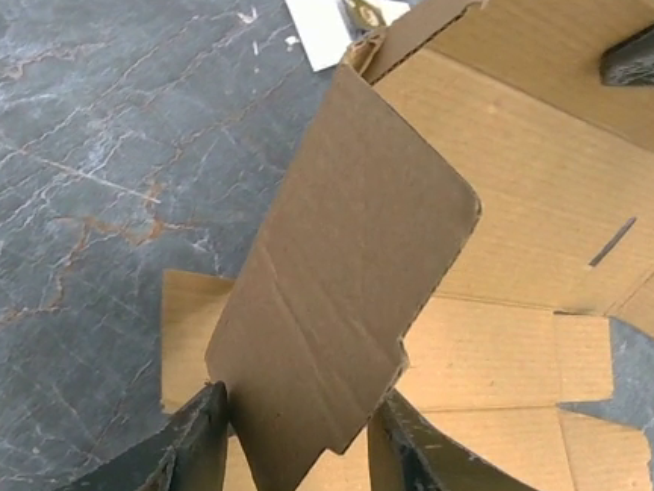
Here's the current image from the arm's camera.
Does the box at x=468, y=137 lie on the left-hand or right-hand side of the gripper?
Right
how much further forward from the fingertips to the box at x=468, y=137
3.7 in
